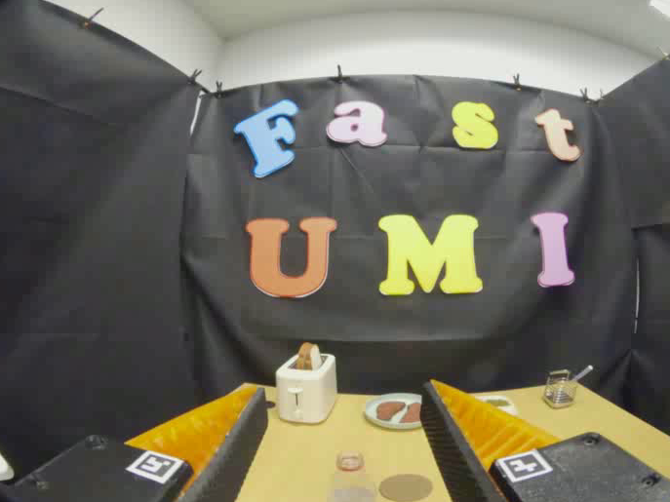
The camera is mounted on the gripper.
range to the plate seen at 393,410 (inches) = 30.3
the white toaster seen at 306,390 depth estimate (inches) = 27.6
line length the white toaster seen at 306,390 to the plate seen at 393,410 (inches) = 10.9
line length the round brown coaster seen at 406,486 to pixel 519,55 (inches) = 84.5
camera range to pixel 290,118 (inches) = 46.3
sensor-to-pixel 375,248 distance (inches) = 41.1
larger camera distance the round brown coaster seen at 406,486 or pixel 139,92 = pixel 139,92
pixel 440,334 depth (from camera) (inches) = 37.6
